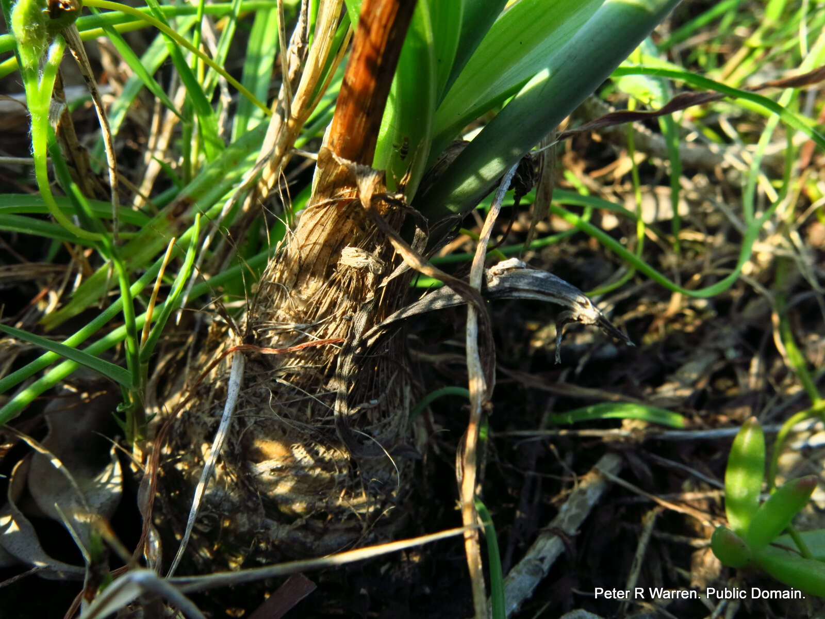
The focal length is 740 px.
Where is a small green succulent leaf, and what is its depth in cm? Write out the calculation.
Position in the image: (744, 476)
Edges: (738, 532), (753, 417)
Span in the image = √((753 − 738)² + (532 − 417)²) = 116 px
Actual span ≈ 2.5 cm
Distance from the camera = focal length × actual span / span in the image = 740 × 2.5 / 116 = 15.9 cm
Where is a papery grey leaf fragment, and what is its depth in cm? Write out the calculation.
Position in the image: (515, 288)
Edges: (369, 330), (632, 342)
Span in the image = √((632 − 369)² + (342 − 330)²) = 263 px
Actual span ≈ 4.4 cm
Distance from the camera = focal length × actual span / span in the image = 740 × 4.4 / 263 = 12.4 cm
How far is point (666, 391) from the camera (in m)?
0.20
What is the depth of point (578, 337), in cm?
21.5
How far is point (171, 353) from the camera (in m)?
0.17
